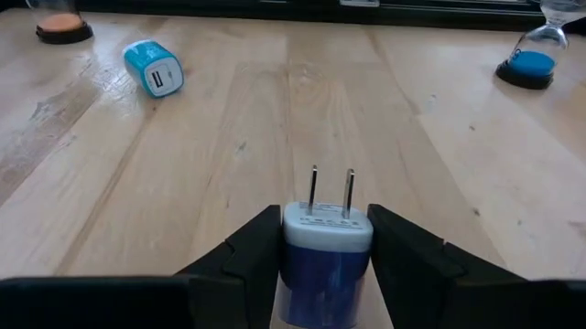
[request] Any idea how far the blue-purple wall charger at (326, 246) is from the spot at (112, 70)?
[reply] Looks like 25.2 cm.
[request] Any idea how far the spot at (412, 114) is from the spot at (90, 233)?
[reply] Looks like 21.4 cm.
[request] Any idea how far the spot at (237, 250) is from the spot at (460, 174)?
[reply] Looks like 15.6 cm.
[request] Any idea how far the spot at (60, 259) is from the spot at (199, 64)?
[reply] Looks like 19.5 cm.
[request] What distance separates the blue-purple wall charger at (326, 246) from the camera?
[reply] Looks like 9.1 cm.
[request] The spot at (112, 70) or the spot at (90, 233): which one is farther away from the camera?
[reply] It would be the spot at (112, 70).
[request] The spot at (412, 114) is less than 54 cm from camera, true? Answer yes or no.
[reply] yes
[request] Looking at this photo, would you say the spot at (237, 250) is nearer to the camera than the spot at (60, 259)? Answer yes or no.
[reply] yes
